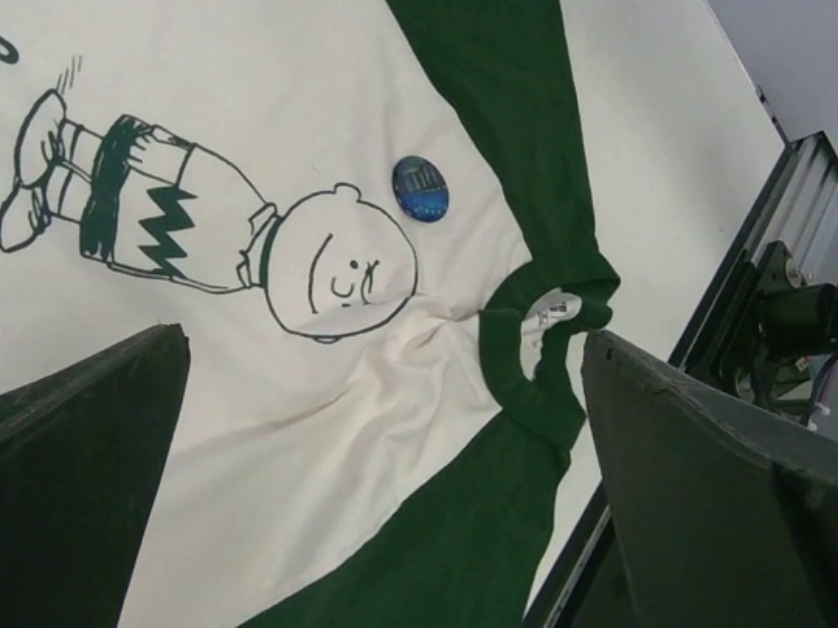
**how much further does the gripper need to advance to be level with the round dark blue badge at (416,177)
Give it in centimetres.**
22.4cm.

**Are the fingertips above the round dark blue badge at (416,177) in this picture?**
No.

